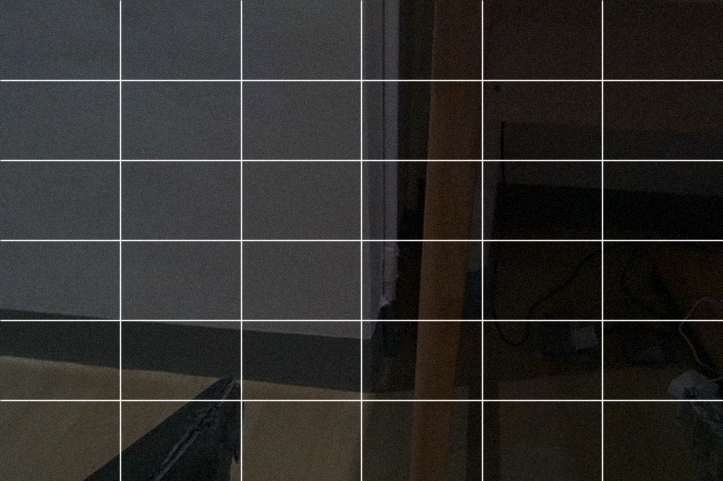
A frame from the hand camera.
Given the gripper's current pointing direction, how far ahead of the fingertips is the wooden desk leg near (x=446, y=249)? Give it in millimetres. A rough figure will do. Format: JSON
{"value_mm": 335}
